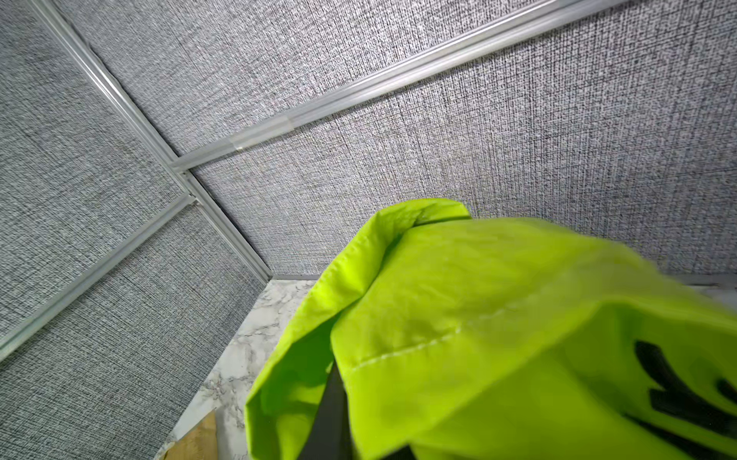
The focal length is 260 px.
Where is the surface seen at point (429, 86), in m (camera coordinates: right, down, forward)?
(0.121, -0.216, 0.438)

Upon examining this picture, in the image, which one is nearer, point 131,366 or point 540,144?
point 540,144

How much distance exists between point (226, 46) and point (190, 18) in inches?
3.12

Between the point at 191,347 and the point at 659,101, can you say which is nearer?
the point at 659,101

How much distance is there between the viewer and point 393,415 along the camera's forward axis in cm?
6.4

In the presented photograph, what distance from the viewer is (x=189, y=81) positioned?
1.968 ft

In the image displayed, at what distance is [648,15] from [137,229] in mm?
1051

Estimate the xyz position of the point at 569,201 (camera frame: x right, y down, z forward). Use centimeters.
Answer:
(39.2, -3.4, 47.8)

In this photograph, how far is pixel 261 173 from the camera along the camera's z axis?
72.2cm

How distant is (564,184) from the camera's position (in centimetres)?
46.2

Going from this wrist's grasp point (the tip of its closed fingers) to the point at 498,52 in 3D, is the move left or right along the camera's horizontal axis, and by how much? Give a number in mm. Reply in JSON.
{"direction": "right", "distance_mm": 206}

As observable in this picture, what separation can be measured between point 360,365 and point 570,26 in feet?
1.540

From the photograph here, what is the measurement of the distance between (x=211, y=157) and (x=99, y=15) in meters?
0.350

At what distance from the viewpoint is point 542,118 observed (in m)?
0.412

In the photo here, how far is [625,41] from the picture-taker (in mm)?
327

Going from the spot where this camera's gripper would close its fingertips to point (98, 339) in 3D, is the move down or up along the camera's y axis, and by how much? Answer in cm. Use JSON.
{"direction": "down", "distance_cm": 21.7}

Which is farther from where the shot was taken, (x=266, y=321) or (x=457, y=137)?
(x=266, y=321)

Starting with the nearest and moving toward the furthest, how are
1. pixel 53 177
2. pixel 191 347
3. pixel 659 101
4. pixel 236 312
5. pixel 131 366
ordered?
pixel 659 101
pixel 53 177
pixel 131 366
pixel 191 347
pixel 236 312

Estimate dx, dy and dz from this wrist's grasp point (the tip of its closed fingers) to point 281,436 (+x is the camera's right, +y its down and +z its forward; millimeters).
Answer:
(-28, 26, 3)

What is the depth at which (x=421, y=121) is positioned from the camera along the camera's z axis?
481 millimetres

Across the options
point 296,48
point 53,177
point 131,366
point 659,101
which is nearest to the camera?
point 659,101

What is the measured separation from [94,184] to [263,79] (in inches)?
19.72

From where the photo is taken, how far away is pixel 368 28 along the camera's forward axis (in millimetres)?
413

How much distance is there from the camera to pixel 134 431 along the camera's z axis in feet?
2.170

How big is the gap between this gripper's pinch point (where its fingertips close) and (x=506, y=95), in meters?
0.459

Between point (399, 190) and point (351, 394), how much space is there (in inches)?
21.57

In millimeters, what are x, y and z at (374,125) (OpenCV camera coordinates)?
(33, -181, 519)
